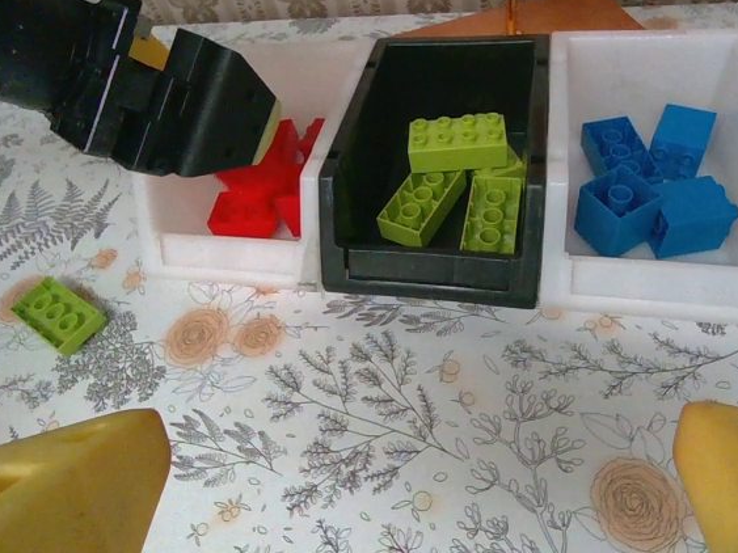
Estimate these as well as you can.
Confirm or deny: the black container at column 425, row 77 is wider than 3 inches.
Yes.
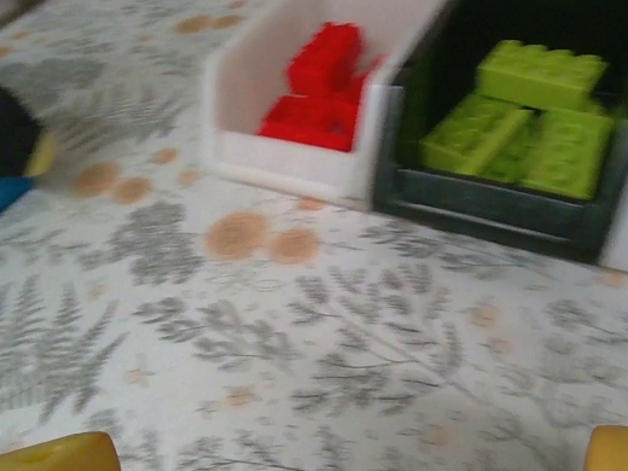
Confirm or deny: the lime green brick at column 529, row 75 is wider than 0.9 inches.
Yes.
